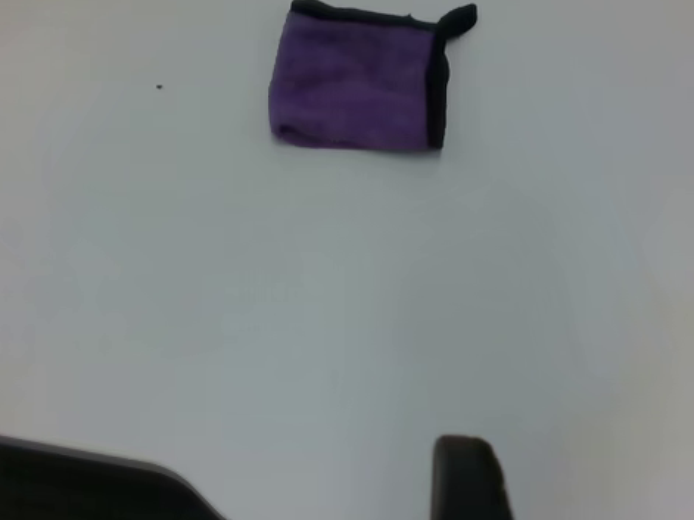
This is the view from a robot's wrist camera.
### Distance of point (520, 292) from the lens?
The camera is 52.4cm from point (520, 292).

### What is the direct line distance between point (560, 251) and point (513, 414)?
The distance is about 10.8cm.

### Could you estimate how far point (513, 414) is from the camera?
The depth is 48.9cm.

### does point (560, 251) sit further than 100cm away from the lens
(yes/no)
No.

